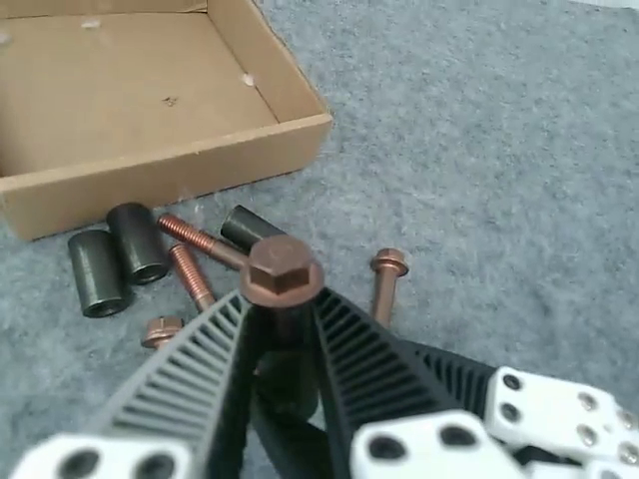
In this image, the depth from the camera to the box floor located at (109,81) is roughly 10.0 inches.
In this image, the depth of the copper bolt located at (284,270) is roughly 4.1 inches.
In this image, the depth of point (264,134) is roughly 8.4 inches.
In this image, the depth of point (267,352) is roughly 4.9 inches.
